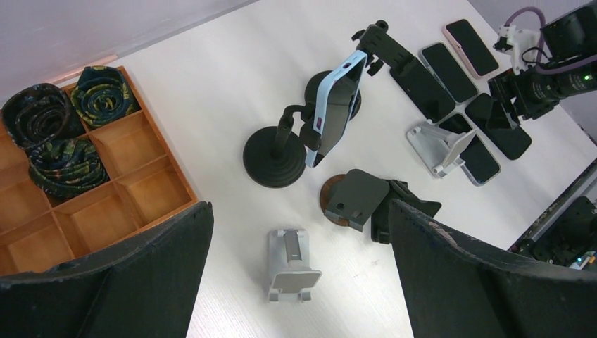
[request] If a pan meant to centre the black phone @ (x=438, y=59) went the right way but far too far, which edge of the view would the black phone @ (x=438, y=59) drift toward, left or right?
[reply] Left.
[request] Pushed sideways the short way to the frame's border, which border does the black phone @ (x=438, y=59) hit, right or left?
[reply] Right.
